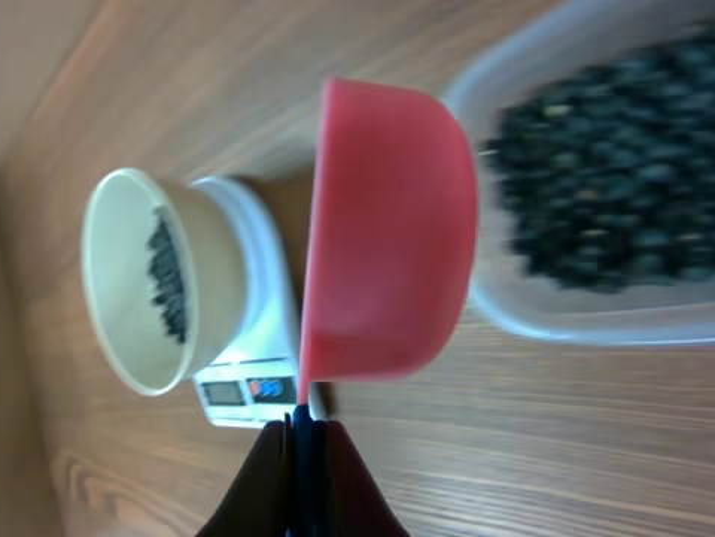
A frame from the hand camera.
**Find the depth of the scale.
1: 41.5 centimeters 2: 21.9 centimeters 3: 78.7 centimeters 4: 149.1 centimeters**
1

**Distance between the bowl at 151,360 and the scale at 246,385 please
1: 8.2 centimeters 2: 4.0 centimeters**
1

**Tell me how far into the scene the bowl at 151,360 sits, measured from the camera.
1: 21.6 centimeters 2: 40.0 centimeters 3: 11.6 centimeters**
2

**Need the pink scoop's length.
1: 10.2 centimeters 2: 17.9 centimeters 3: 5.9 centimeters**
3

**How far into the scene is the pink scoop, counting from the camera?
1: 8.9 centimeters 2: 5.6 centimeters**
1

